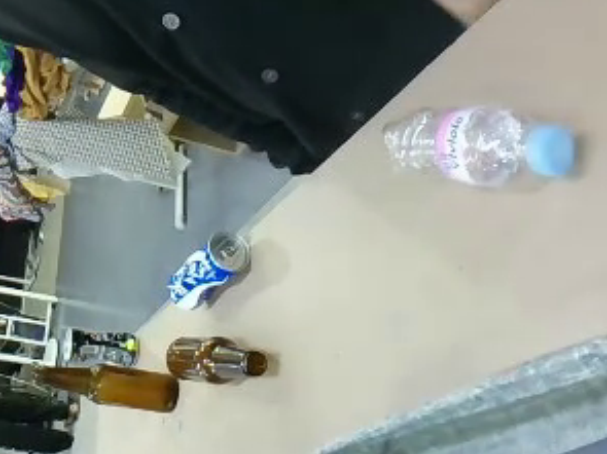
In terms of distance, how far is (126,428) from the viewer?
1.097 metres

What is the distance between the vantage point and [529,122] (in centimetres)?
51.4

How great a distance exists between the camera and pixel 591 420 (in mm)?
398

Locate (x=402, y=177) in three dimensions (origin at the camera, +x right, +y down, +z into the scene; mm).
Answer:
(85, -43, 635)

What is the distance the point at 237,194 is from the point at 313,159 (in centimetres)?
232.3

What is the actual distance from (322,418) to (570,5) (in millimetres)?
407

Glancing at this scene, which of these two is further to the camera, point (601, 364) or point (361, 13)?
point (361, 13)

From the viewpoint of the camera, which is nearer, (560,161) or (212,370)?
(560,161)

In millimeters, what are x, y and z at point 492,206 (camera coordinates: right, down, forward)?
(138, -17, 530)

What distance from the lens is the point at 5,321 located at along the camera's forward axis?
17.536 feet

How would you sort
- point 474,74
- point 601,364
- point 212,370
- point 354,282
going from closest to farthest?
point 601,364
point 474,74
point 354,282
point 212,370

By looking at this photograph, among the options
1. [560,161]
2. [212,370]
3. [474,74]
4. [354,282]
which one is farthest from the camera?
[212,370]

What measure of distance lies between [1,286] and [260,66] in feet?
18.308

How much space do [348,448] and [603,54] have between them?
31.9cm

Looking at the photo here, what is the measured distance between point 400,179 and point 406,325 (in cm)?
13.0

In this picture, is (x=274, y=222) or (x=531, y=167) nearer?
(x=531, y=167)

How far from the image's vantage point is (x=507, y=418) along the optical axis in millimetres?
430

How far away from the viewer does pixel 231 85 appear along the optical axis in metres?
0.673

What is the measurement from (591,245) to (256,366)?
1.364 ft

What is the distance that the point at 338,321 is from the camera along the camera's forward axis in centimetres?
66.9

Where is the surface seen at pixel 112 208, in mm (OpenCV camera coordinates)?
(-1241, -133, 4729)

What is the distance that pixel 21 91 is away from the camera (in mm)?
2459

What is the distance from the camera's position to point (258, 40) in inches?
24.97
